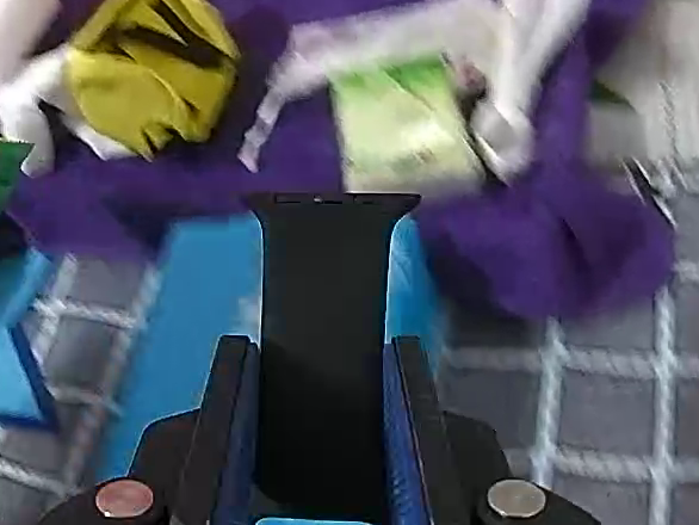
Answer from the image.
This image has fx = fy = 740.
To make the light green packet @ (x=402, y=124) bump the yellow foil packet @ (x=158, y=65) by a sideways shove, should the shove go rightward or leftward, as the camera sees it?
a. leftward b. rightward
a. leftward

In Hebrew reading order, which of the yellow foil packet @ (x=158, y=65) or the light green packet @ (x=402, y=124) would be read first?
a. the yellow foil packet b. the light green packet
b. the light green packet

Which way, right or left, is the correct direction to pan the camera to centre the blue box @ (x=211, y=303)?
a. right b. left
b. left

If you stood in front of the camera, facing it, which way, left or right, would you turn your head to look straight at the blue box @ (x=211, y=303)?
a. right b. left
a. right

